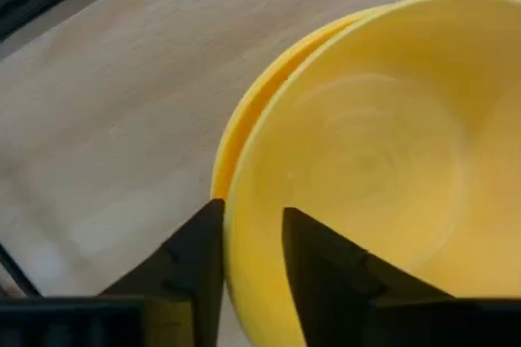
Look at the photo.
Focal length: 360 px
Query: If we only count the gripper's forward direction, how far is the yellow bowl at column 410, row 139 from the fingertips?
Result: about 3.9 centimetres
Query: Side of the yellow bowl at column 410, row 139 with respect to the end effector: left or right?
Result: right
